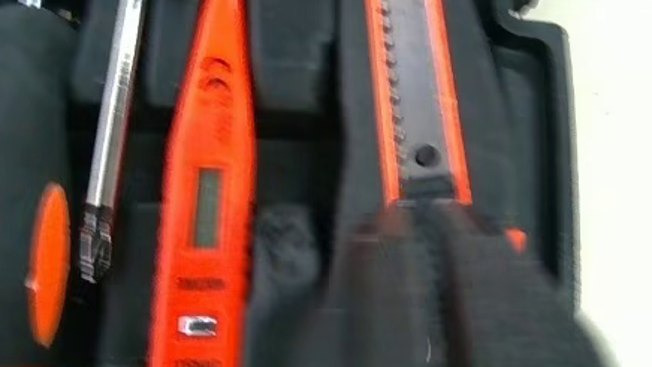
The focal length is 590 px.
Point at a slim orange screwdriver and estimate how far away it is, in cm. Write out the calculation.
Pixel: (213, 144)
Endpoints: (165, 173), (254, 178)
Size in the image = sqrt((254 - 165)^2 + (178 - 173)^2) = 89 px
Physical size: about 1.8 cm
Distance = focal length * physical size / size in the image = 590 * 1.8 / 89 = 11.9 cm
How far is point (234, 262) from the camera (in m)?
0.12
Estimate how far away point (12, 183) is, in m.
0.11
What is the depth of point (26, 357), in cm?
10.4
